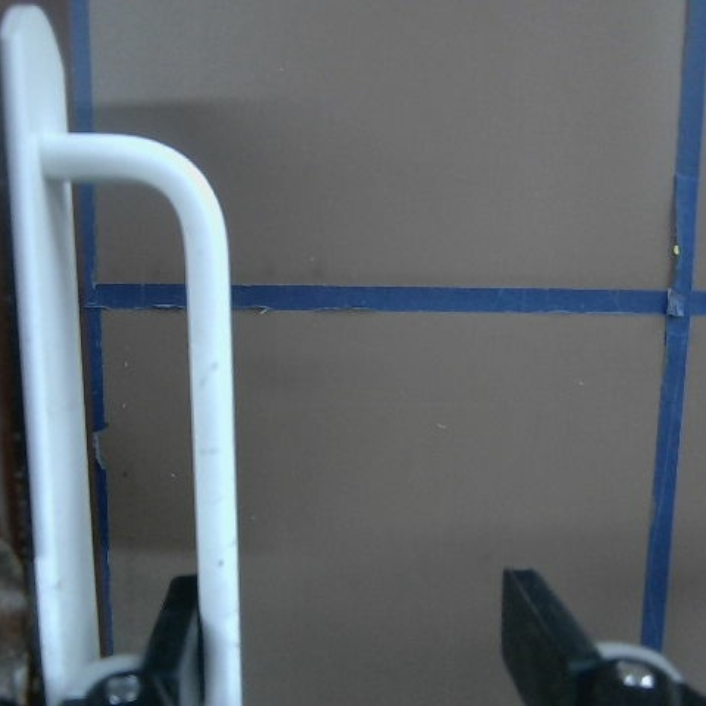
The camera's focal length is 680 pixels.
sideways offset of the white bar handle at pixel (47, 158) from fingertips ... left: 6.9 cm
